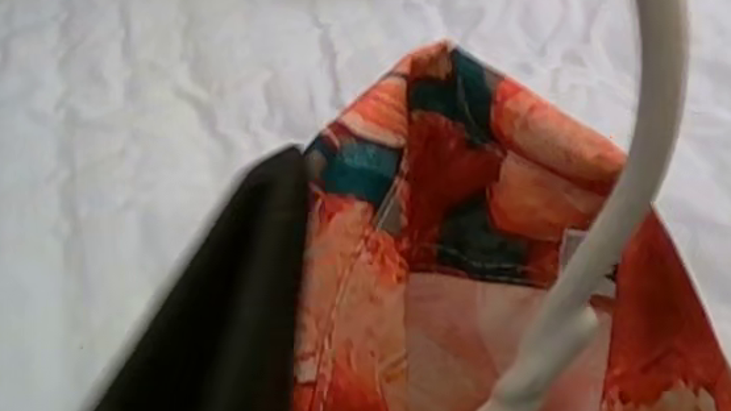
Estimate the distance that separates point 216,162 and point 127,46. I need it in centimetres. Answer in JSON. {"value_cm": 23}
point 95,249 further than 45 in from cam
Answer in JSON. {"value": false}
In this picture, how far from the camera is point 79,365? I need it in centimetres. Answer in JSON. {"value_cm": 63}
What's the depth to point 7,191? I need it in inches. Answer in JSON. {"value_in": 31}
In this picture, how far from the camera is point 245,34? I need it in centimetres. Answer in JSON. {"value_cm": 90}
